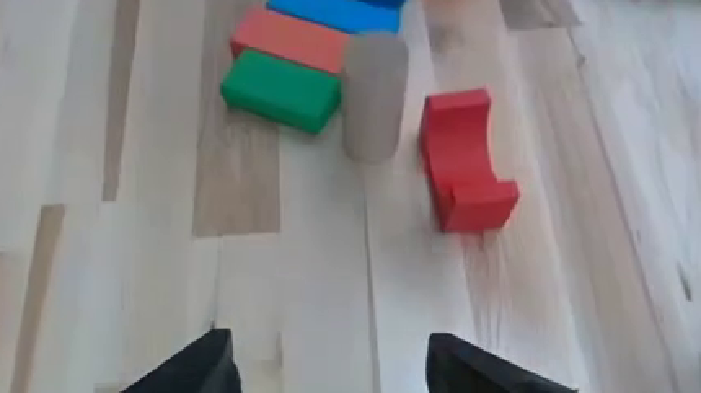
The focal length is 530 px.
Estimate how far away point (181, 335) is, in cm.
25.4
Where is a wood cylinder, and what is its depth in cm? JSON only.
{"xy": [375, 70], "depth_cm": 22.4}
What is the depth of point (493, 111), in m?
0.279
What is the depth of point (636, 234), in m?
0.245
